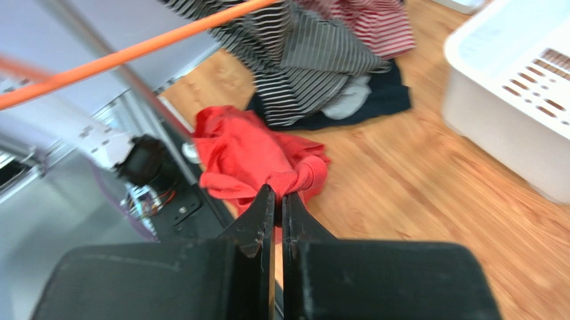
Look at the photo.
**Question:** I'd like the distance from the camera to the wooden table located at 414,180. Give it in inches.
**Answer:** The camera is separated from the wooden table located at 414,180 by 18.9 inches.

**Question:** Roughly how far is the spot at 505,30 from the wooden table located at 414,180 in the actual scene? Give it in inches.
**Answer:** As the crow flies, the spot at 505,30 to the wooden table located at 414,180 is 10.5 inches.

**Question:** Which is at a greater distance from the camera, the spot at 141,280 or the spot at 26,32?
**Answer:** Measured from the camera, the farther of the spot at 141,280 and the spot at 26,32 is the spot at 26,32.

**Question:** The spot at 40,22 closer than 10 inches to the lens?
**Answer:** No.

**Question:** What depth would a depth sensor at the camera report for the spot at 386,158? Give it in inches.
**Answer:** Along the camera's viewing axis, the spot at 386,158 is 20.0 inches out.

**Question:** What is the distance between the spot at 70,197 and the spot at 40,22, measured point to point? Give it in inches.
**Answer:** The Euclidean distance from the spot at 70,197 to the spot at 40,22 measures 14.4 inches.

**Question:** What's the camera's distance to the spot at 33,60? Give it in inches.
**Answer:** From the lens, the spot at 33,60 is about 22.9 inches away.

